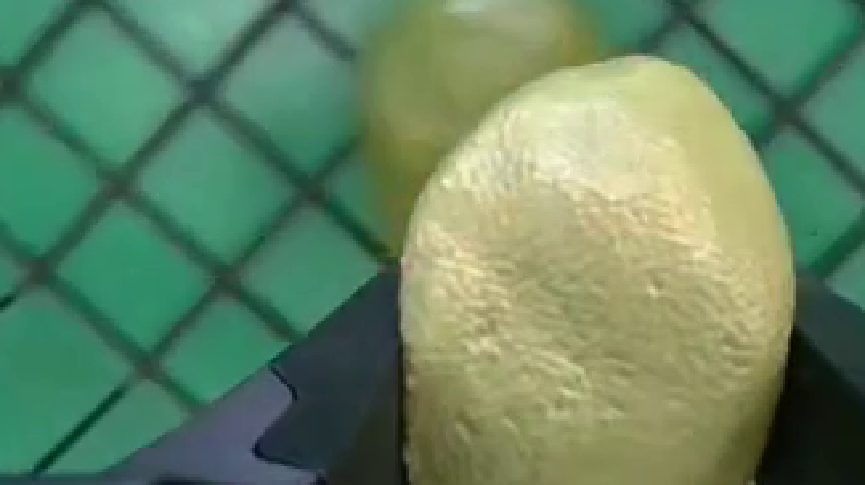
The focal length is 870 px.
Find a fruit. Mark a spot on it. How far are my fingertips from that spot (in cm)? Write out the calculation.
Where the fingertips would meet: at (601, 311), depth ≈ 10.9 cm
Fruit: at (600, 279), depth ≈ 8.0 cm
Ahead = object depth - fingertip depth = 8.0 - 10.9 = -2.9 cm
Right of the fingertips ≈ -0.3 cm
Down from the fingertips ≈ -0.8 cm
Straight-line distance = sqrt(ahead^2 + right^2 + down^2) = sqrt((-2.9)^2 + (-0.3)^2 + (-0.8)^2) = 3.0 cm
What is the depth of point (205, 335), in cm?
17.5
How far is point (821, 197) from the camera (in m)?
0.170
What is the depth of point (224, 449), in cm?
6.1
